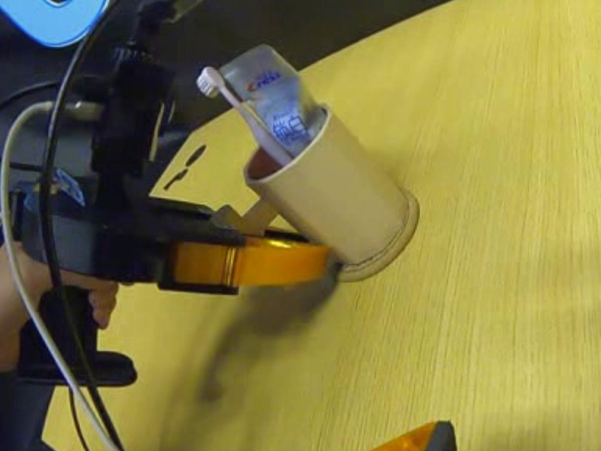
Estimate the true distance between the cup at (330, 200) and the slightly wider disc at (391, 241). No need to be exact. 6 centimeters
Does the camera see the cup at (330, 200) at a greater distance than the point at (401, 105)? (yes/no) No
I'd like the distance from the camera to the slightly wider disc at (391, 241). No need to be exact. 34 centimeters
Given 20 centimeters, is the point at (149, 253) nearer the camera than that? (yes/no) No
Which of the two, the point at (228, 425) or the point at (373, 85), is further from the camera? The point at (373, 85)
camera distance: the point at (281, 261) less than the point at (259, 348)? (yes/no) Yes
From the camera, how far is the point at (436, 113)? No need to be exact. 43 centimeters
